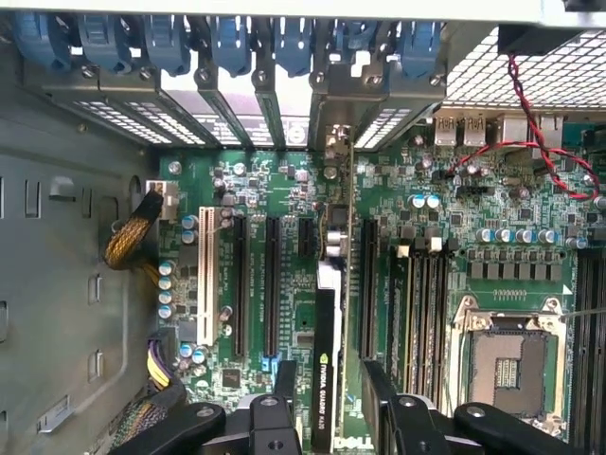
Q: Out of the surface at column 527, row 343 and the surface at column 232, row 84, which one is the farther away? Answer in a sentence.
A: Between the surface at column 527, row 343 and the surface at column 232, row 84, the one lying at greater depth is the surface at column 527, row 343.
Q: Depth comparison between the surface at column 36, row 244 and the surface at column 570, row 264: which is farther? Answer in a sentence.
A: Of the surface at column 36, row 244 and the surface at column 570, row 264, the one farther from the camera is the surface at column 570, row 264.
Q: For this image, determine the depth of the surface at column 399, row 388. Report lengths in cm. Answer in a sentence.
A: The surface at column 399, row 388 sits 24.2 cm from the camera.
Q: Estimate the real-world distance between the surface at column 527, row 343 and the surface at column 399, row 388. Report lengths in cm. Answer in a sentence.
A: In the real scene, the surface at column 527, row 343 and the surface at column 399, row 388 are separated by 9.0 cm, point to point.
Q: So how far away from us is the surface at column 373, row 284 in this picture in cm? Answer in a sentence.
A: In camera coordinates, the surface at column 373, row 284 has a depth of 24.0 cm.
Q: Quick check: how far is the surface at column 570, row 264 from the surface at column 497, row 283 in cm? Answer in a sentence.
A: distance from the surface at column 570, row 264 to the surface at column 497, row 283 is roughly 5.0 cm
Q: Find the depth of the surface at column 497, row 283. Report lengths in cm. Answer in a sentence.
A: The distance from the camera to the surface at column 497, row 283 is 24.4 cm.
